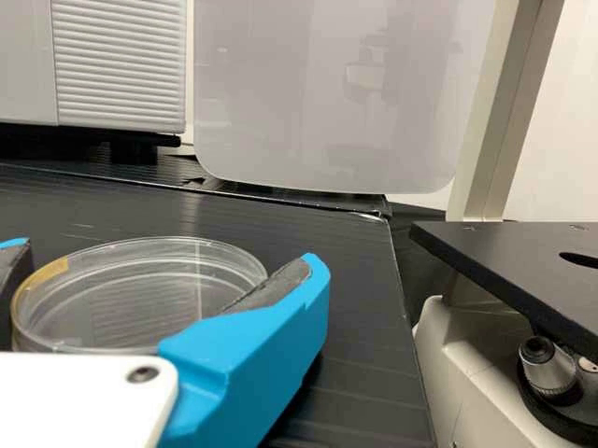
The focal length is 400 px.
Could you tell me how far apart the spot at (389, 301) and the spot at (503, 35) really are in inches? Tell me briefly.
~8.9 inches
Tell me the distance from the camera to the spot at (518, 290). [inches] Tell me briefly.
The spot at (518, 290) sits about 8.2 inches away.
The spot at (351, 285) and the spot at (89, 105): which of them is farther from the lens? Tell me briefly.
Farther: the spot at (89, 105)
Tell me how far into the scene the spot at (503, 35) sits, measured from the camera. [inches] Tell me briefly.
That's 12.0 inches.
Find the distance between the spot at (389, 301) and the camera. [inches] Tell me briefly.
Depth: 8.5 inches.
